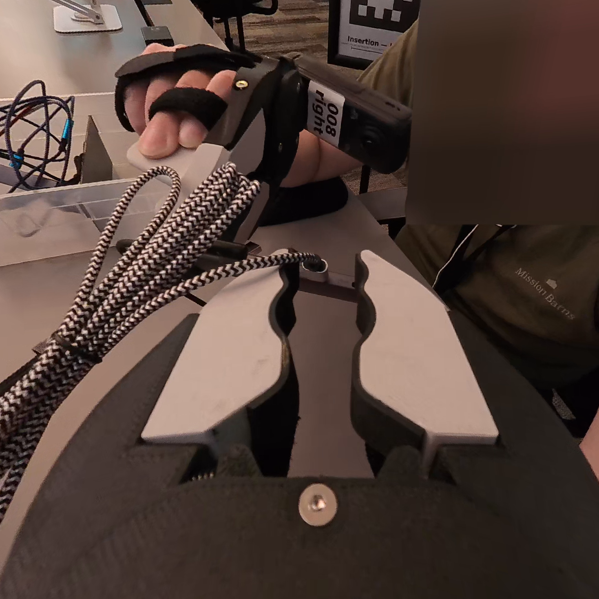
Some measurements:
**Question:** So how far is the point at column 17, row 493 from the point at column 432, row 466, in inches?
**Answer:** 14.1 in

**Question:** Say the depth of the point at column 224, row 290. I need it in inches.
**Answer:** 4.2 in

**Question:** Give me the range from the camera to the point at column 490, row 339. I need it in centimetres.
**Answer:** 40.8 cm

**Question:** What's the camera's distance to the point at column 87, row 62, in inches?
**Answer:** 31.9 in

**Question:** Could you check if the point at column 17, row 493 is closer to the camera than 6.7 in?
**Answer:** nope

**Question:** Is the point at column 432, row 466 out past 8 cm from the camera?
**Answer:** nope

